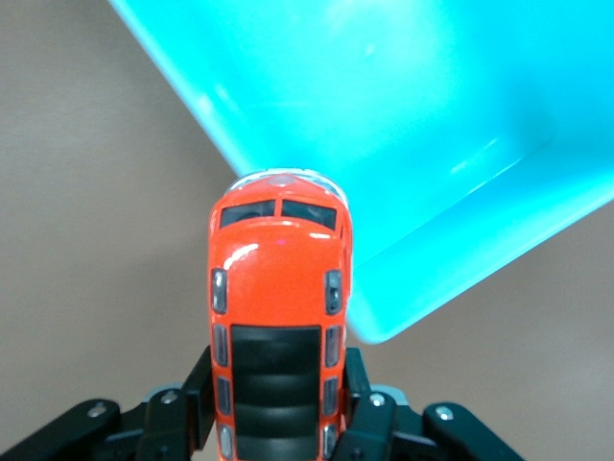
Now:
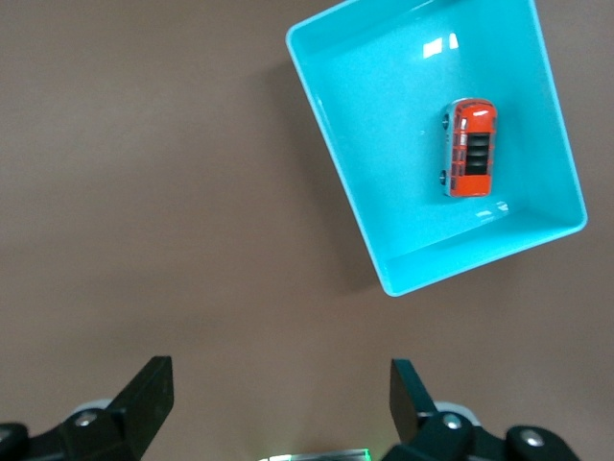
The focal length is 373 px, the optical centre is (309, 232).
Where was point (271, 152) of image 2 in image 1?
[127, 137]
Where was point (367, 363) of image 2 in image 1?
hidden
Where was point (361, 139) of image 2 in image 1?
[270, 83]
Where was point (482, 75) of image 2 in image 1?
out of view
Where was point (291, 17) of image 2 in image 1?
out of view
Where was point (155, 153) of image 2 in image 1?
out of view
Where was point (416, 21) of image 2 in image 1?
out of view
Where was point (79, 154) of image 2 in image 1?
out of view
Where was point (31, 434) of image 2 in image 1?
on the gripper
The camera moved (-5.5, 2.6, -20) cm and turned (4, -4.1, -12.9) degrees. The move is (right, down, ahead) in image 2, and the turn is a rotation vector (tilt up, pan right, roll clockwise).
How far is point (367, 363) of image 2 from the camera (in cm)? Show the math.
Match in image 1: hidden, so can't triangulate
Estimated depth ≈ 57.9 cm
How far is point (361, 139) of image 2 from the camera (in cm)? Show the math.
Match in image 1: (270, 83)
Lens distortion: small
Corrected for the turn = (270, 83) rotated by (-4, 4.1, 12.9) degrees = (328, 111)
Shift in x = 328 - 361 = -33 px
Pixels from centre = 328 - 309 = 19 px
Depth = (focal length · move right - pixels from centre · move ahead) / shift = (373 · (-5.5) - 19 · (-20)) / (-33) = (-2051.5 - (-380)) / (-33) = -1671.5 / (-33) = 50.7 cm
